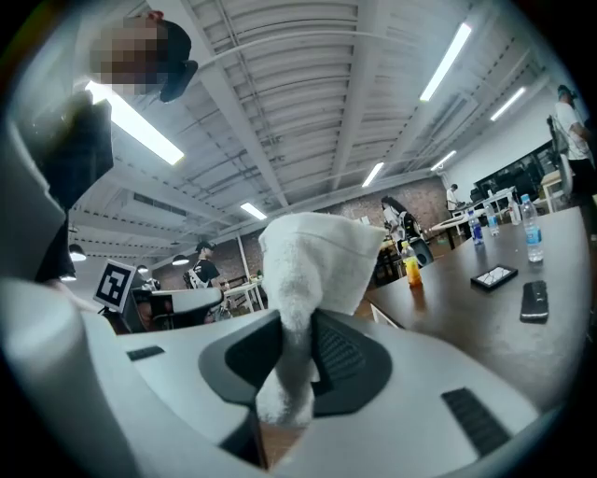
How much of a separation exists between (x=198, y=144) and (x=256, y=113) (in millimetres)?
999

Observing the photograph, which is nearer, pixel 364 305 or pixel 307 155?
pixel 364 305

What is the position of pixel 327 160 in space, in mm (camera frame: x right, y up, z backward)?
(712, 1911, -3208)

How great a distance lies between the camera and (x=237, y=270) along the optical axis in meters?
4.586

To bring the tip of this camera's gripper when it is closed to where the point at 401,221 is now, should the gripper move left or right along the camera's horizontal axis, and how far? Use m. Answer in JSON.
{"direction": "right", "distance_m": 1.528}

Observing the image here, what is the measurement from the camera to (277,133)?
2.044 meters

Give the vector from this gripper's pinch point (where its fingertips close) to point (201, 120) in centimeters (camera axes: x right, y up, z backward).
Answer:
(-128.1, 159.4, -121.7)

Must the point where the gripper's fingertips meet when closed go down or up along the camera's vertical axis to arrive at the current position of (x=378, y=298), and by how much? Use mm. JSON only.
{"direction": "down", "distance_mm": 250}

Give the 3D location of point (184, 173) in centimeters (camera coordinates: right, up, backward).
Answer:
(-210.0, 116.9, -202.3)

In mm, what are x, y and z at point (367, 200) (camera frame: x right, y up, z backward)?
(2469, 1323, -4682)

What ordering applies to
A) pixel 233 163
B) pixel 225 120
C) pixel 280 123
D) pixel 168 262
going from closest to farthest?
1. pixel 225 120
2. pixel 280 123
3. pixel 233 163
4. pixel 168 262

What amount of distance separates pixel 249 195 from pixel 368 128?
130.74 inches

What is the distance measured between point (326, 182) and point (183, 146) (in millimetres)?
3931

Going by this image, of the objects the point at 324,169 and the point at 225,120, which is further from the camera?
the point at 324,169

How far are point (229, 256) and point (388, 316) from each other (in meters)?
5.064

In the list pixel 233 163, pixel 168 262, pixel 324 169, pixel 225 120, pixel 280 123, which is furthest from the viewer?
pixel 168 262

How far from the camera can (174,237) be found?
147.66 inches

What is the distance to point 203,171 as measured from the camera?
2210 mm

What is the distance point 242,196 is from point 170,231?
2797 millimetres

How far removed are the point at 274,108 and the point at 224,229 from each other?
4.076 metres

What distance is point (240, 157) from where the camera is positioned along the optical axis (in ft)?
7.421

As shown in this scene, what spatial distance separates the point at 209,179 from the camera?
8.158 feet

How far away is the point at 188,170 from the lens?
2.015m

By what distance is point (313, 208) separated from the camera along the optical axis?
4.767m

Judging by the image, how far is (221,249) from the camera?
185.21 inches

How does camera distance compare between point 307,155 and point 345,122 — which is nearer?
point 345,122

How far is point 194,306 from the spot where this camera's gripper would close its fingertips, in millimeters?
190
